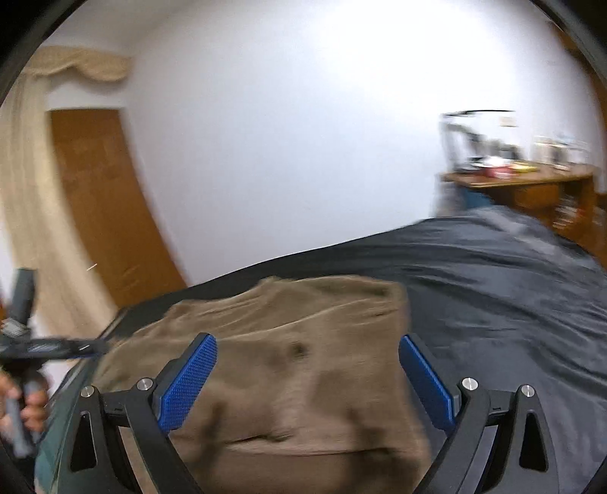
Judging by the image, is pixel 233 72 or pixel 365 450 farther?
pixel 233 72

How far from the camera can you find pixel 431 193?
4.453ft

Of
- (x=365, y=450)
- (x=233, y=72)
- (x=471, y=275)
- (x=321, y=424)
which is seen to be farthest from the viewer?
(x=233, y=72)

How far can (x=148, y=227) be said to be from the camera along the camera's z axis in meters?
1.48

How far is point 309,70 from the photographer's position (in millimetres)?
1050

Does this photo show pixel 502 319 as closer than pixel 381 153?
Yes

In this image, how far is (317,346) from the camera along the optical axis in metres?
0.21

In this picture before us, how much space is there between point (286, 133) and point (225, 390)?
141.0 centimetres

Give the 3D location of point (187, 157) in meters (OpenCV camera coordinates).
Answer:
(-0.820, -0.750, 1.324)

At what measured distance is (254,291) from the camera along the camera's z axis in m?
0.33

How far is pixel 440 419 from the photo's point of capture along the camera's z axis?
5.9 centimetres

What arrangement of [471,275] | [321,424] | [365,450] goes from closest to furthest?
[365,450]
[321,424]
[471,275]

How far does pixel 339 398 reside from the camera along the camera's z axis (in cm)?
15.9

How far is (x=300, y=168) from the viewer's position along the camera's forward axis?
1.35 metres

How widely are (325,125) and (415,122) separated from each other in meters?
0.58

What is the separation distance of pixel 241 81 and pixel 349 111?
71.1 cm

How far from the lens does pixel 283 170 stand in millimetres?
1357

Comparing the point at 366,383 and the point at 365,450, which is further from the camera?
the point at 366,383

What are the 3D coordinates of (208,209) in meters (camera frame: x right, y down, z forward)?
(-0.685, -0.401, 1.486)

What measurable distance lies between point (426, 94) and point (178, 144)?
1688 millimetres

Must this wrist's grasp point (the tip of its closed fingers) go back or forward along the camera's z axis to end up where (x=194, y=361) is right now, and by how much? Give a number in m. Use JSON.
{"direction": "back", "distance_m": 0.046}

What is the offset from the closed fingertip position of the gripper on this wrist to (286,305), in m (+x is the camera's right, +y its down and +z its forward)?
(-0.027, 0.011, 0.159)

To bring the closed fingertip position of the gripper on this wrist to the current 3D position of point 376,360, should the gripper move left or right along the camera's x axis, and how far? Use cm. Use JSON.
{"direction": "right", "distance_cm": 5.6}

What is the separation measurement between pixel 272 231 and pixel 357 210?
1.871ft

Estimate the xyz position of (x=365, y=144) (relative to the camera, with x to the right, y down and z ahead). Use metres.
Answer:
(0.354, -0.745, 1.256)

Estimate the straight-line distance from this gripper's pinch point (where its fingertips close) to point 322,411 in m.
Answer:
0.08

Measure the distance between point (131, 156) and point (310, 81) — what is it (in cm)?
144.7
